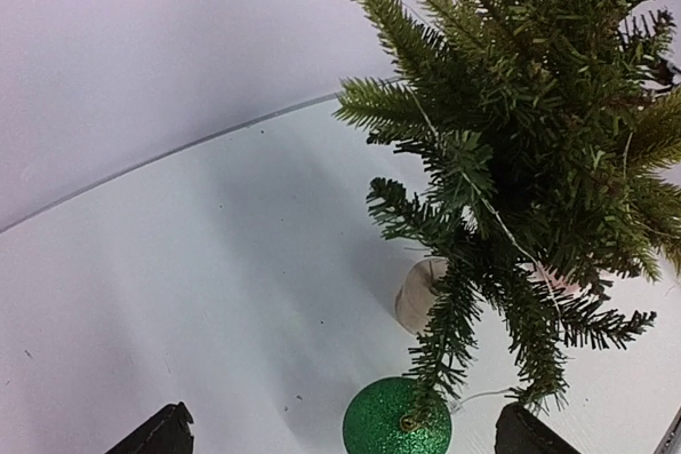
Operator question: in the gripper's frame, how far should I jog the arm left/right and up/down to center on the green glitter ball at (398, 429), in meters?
0.032 meters right / 0.117 meters down
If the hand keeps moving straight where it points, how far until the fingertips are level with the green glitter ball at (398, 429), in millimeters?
84 millimeters
